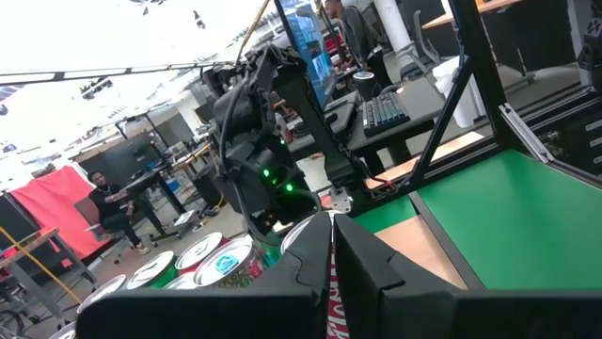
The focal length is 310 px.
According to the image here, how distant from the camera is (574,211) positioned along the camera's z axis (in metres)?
0.46

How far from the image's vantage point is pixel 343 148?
714 millimetres

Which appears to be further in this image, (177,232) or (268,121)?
(177,232)

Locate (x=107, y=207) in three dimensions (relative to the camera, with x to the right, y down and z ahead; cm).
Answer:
(-269.6, 48.4, 415.3)

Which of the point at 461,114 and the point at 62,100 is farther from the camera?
the point at 62,100

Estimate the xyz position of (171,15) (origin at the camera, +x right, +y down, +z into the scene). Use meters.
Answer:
(-1.876, -2.227, 4.288)

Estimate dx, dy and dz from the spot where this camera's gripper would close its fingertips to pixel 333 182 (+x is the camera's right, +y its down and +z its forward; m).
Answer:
(0.062, 0.005, 0.633)

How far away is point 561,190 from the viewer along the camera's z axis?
1.678ft

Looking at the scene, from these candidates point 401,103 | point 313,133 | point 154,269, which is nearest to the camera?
point 154,269

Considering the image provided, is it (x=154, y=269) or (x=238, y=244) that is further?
(x=154, y=269)

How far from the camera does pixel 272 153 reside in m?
0.40

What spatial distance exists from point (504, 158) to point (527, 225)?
0.776 ft

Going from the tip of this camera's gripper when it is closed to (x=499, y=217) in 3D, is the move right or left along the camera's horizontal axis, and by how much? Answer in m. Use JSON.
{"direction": "right", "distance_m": 0.331}

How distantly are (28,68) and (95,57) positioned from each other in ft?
2.41

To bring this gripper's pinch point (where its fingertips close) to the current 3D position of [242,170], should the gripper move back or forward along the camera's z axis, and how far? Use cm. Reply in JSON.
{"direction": "forward", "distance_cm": 24.5}

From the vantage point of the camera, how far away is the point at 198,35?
4.59 metres

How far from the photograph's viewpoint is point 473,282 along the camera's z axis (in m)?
0.23

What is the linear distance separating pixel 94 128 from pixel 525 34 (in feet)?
18.73

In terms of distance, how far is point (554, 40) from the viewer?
2.85 meters

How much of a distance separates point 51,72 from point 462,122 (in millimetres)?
4253

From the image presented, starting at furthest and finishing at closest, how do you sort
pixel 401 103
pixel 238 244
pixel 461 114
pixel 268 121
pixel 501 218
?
1. pixel 461 114
2. pixel 401 103
3. pixel 501 218
4. pixel 268 121
5. pixel 238 244

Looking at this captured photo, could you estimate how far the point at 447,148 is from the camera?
2.752 ft

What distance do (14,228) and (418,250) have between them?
4.94m

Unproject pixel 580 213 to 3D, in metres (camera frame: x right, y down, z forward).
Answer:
(0.418, 0.062, 0.454)

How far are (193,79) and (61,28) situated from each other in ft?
6.52

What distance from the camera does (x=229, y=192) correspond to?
1.223 ft

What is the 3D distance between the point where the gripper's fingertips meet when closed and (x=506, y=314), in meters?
0.08
